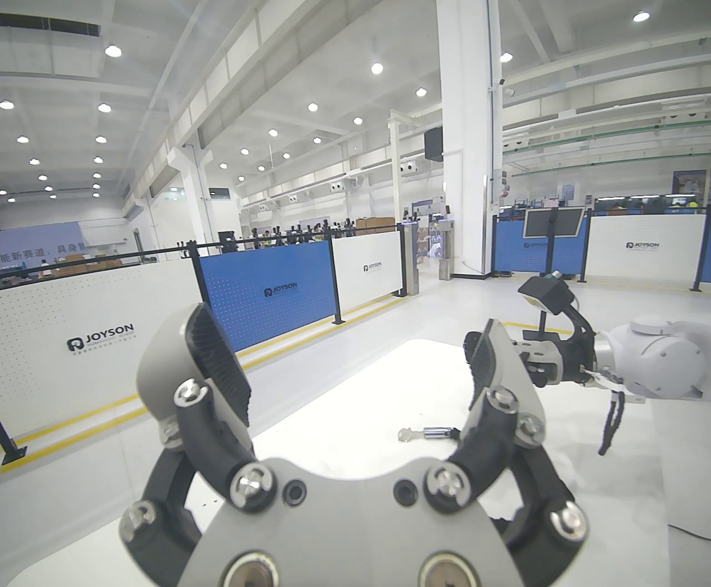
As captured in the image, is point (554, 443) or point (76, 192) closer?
point (554, 443)

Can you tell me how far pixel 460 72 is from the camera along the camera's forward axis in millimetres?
3686

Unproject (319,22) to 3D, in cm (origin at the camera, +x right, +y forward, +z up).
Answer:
(-51.7, 393.3, 449.7)

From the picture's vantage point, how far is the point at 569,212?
196.1 centimetres

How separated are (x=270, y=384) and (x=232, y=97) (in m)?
6.226

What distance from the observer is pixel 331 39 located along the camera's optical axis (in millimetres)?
4111

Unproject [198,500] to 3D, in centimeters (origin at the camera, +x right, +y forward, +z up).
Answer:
(-23.5, 38.6, -29.8)

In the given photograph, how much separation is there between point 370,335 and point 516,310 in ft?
5.599

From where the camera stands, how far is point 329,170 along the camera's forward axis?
6.566 metres

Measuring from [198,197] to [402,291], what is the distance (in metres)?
5.324

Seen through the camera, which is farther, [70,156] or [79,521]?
[70,156]

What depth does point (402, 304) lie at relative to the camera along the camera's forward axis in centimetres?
375.7

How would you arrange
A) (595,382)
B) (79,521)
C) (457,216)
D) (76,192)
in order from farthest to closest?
(76,192) > (457,216) > (79,521) > (595,382)

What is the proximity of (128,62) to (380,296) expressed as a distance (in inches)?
224.57

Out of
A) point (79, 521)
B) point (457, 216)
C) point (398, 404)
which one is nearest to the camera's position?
point (398, 404)

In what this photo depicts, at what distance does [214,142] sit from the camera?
6159 mm

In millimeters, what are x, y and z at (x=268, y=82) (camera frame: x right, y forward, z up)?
(-1563, 4791, 4194)

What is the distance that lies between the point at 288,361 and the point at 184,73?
572.8cm

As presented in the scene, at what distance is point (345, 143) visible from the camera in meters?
6.486

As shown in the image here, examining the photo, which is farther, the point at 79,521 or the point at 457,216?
the point at 457,216

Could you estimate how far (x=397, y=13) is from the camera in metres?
3.791

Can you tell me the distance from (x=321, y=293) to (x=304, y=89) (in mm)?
4689

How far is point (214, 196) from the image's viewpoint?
21.021ft
